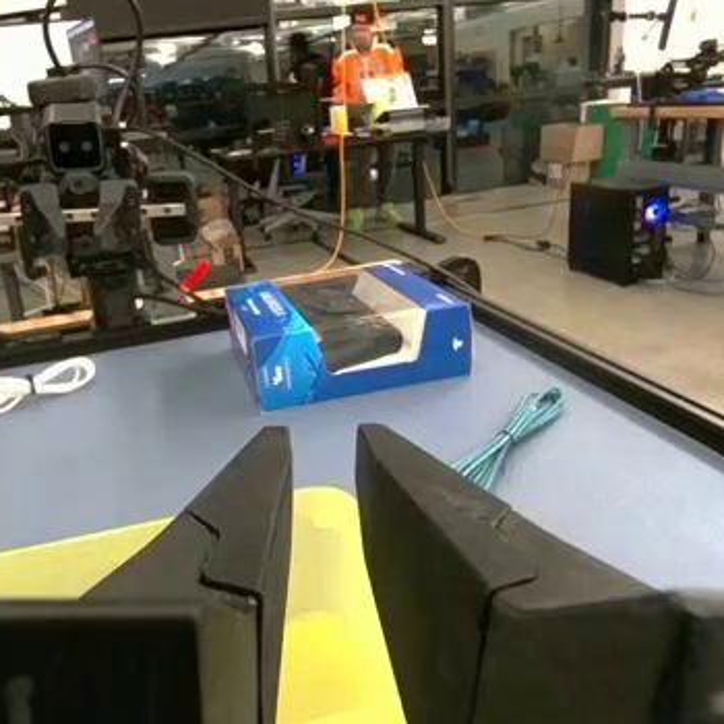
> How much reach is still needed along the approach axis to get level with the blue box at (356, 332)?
about 421 mm
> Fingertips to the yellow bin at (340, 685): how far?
about 216 mm
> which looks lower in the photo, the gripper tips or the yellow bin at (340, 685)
the yellow bin at (340, 685)
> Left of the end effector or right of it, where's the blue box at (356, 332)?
right
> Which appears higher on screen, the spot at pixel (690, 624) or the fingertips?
the fingertips
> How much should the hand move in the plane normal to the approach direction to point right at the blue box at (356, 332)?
right by 54 mm, then down by 123 mm
